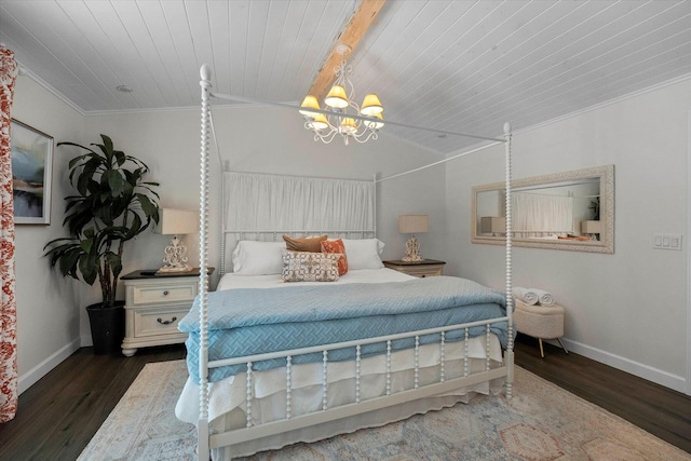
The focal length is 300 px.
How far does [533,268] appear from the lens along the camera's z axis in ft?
10.9

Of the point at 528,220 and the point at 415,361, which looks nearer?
the point at 415,361

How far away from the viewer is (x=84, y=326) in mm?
3055

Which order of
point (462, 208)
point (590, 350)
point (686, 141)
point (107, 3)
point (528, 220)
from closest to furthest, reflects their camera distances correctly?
point (107, 3) < point (686, 141) < point (590, 350) < point (528, 220) < point (462, 208)

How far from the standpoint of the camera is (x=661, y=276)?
2.35 metres

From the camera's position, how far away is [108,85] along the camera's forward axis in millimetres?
2670

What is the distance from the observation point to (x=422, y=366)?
73.9 inches

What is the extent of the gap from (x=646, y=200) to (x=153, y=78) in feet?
13.9

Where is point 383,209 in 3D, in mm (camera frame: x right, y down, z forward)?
(537, -287, 4254)

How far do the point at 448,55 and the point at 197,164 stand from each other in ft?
9.09

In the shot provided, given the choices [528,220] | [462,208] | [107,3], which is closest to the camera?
[107,3]

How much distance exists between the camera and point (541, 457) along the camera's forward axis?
5.26ft

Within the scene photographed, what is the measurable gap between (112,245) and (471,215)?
4264mm

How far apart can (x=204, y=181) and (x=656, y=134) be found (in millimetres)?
3263

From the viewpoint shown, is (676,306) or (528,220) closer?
(676,306)

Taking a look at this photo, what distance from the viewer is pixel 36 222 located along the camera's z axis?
234 centimetres

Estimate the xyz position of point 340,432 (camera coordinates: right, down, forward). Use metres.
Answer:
(-0.03, 1.17, 1.76)

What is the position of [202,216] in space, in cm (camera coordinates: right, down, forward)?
(-67, -7, 142)

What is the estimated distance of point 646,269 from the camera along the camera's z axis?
2.44 m

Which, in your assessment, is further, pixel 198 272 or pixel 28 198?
pixel 198 272

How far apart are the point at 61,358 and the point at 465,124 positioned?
4.63m

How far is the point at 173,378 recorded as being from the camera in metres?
2.43

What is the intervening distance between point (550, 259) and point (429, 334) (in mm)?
2077
